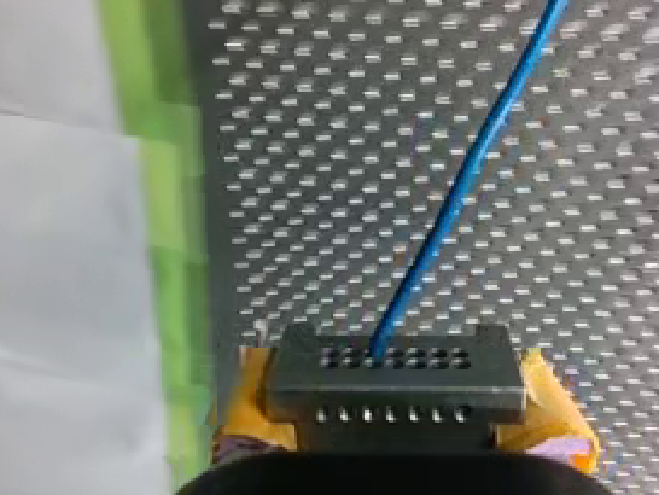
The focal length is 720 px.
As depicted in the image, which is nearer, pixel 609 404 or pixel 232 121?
pixel 232 121

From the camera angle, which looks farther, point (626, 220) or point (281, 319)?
point (281, 319)

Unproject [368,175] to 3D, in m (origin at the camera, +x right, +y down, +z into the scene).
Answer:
(0.023, -0.043, 0.437)

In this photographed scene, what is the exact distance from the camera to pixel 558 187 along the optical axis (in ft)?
1.333

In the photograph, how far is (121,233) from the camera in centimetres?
51.8

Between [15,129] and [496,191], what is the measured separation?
1.026 feet

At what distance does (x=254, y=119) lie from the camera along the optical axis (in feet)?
1.435

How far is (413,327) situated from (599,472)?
182 mm

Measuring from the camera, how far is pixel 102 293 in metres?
0.558

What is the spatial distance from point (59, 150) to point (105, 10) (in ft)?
0.357

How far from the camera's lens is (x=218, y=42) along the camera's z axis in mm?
419

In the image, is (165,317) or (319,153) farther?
(165,317)

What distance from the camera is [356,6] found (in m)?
0.385

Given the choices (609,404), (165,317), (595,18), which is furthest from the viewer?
(165,317)

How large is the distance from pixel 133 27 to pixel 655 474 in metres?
0.455

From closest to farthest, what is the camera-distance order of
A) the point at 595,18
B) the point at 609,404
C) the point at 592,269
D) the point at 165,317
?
the point at 595,18 < the point at 592,269 < the point at 609,404 < the point at 165,317

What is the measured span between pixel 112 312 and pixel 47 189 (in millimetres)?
105

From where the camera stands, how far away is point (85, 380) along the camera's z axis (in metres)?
0.623

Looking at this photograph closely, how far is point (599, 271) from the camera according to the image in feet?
1.409

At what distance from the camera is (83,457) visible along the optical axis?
68.1 centimetres

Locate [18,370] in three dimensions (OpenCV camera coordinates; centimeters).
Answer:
(-26.9, 10.7, 65.2)

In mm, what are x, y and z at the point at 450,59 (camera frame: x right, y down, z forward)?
(64, -100, 386)

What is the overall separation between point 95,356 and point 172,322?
0.096 metres
